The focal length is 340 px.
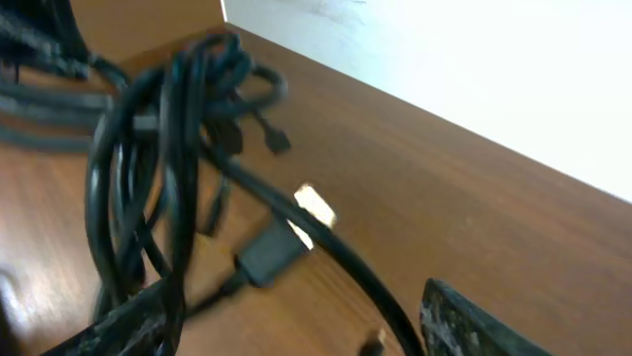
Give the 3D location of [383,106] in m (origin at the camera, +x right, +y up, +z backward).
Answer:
(0.141, 0.150, -0.721)

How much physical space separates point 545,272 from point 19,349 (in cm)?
65.1

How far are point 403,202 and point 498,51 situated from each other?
0.935 feet

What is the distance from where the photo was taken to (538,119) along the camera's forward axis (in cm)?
56.2

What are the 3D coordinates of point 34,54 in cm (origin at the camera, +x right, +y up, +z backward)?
(-11.9, 5.2, -13.9)

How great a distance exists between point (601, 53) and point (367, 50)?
39.5cm

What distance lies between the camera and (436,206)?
0.534 m

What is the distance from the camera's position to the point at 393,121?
2.248ft

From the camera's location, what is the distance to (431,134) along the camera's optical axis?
65.6cm

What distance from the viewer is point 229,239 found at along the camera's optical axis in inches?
19.46

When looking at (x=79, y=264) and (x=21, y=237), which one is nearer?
(x=79, y=264)

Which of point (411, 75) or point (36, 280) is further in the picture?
point (411, 75)

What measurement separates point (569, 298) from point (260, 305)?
14.91 inches

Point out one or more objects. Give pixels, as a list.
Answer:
- small plug (274, 251)

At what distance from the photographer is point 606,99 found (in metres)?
0.485

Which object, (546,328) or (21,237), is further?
(21,237)

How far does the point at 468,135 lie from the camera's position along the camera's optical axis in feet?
2.137

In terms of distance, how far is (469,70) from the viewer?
1.958 ft
